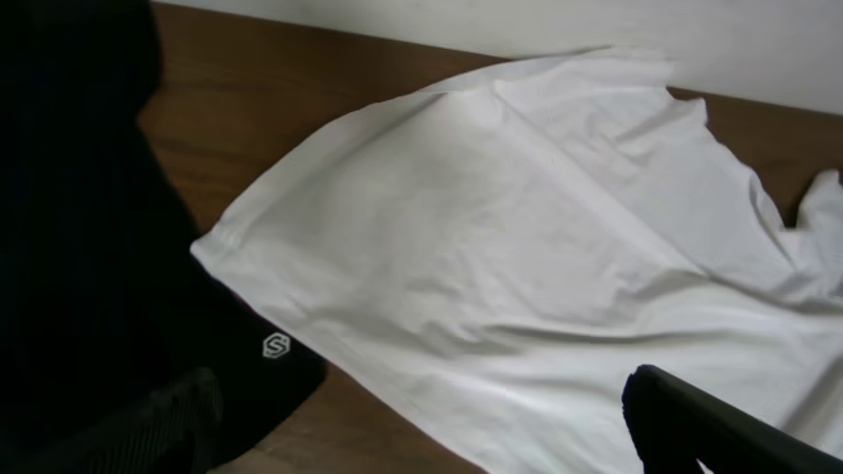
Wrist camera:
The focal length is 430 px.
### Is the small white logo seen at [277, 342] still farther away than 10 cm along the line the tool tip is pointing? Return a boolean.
True

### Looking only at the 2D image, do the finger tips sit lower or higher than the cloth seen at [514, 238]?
Lower

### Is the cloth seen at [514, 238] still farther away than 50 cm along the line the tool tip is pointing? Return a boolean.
False

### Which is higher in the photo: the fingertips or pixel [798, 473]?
The fingertips

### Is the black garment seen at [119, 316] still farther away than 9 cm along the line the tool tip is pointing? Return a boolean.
True

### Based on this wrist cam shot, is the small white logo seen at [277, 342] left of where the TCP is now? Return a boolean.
True

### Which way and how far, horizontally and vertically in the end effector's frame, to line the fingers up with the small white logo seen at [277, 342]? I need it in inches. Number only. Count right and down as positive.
(-4.0, 4.9)

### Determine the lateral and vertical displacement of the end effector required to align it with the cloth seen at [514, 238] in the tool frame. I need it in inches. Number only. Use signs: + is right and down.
(3.0, 3.6)

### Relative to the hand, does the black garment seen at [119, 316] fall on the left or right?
left

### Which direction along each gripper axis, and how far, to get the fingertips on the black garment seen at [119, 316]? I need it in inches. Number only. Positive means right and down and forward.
(-7.7, 3.6, 5.9)

